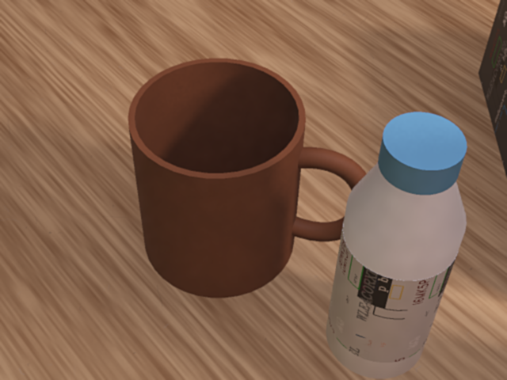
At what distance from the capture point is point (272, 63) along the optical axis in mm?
515

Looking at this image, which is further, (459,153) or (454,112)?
(454,112)

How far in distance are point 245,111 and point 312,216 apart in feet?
0.24

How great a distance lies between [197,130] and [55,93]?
131mm

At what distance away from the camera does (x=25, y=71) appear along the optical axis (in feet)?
1.66

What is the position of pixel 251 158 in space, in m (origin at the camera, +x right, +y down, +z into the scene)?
(-0.001, -0.017, 0.420)

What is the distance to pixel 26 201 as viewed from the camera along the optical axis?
1.412 feet

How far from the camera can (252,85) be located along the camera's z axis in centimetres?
38.2

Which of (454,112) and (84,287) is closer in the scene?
(84,287)

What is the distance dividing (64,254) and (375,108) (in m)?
0.21

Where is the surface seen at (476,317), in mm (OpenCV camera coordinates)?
(111, 63, 386)

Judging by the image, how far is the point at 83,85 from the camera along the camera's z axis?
0.50 metres

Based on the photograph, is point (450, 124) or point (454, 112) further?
point (454, 112)

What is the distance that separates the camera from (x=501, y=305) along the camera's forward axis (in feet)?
1.28

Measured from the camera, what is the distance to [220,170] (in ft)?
1.42

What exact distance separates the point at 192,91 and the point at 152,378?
14.0 cm

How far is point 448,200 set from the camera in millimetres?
288
